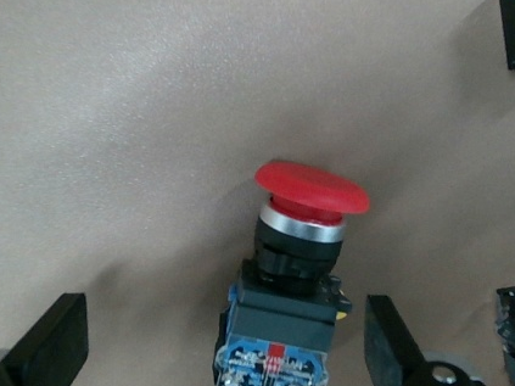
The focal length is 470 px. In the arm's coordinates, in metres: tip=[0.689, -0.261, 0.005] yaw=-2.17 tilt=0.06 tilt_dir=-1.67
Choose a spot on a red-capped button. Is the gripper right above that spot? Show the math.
Red-capped button: pixel (308, 194)
Going straight down, the gripper lands at: (227, 305)
Error right in the image ≈ 0.025 m
Error up in the image ≈ 0.043 m
Image right, in the arm's axes = (cos(yaw), sin(yaw)) = (cos(-2.17), sin(-2.17)) = (-0.564, -0.826)
Image up, in the arm's axes = (-sin(yaw), cos(yaw)) = (0.826, -0.564)
Move = error right × image right + error up × image up = 0.025 × (-0.564, -0.826) + 0.043 × (0.826, -0.564) = (0.021, -0.045) m
Goal = tip + move = (0.689, -0.261) + (0.021, -0.045) = (0.710, -0.306) m
Length of the move = √(0.021² + (-0.045)²) = 0.050 m
Lined up (within 0.02 m)? 0.050 ≥ 0.02, so no
